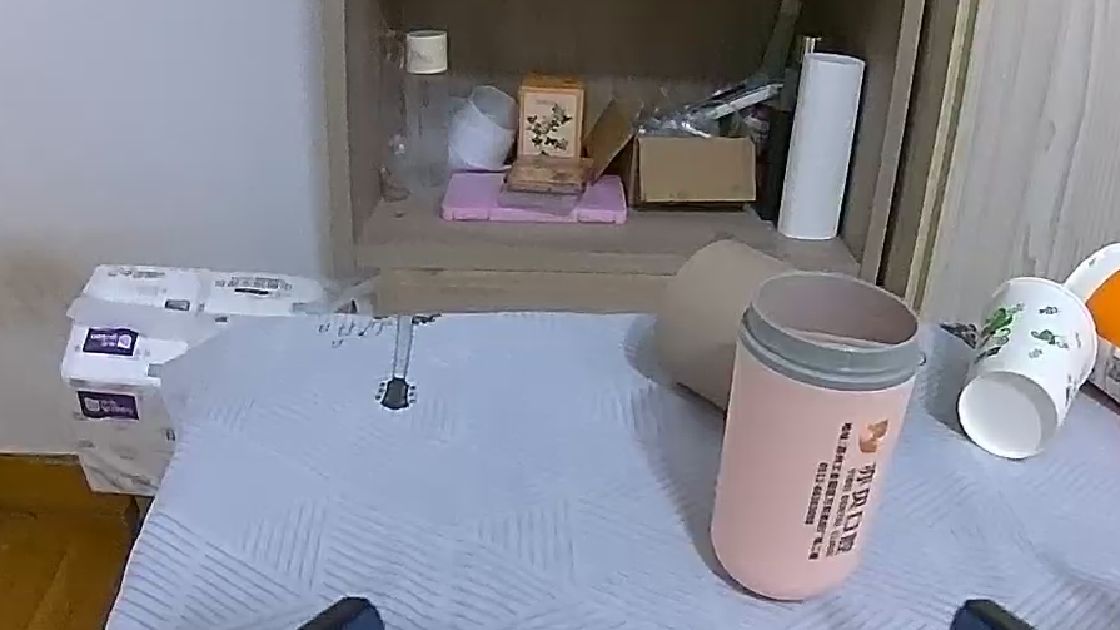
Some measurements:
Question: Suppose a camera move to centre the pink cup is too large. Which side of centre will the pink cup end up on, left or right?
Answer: left

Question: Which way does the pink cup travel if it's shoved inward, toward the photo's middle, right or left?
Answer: left

